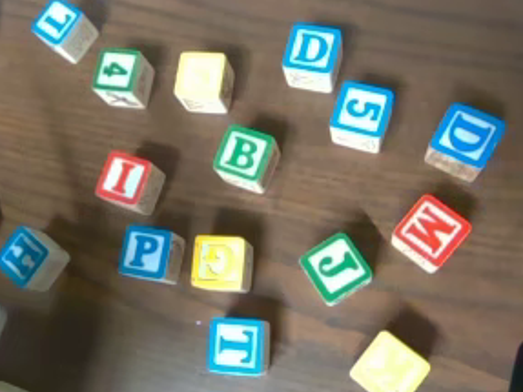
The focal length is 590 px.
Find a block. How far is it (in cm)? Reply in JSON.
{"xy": [432, 232], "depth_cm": 31.5}
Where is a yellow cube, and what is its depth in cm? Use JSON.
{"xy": [390, 369], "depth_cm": 30.6}
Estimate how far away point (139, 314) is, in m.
0.382
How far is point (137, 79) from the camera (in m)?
0.393
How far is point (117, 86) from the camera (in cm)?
39.1
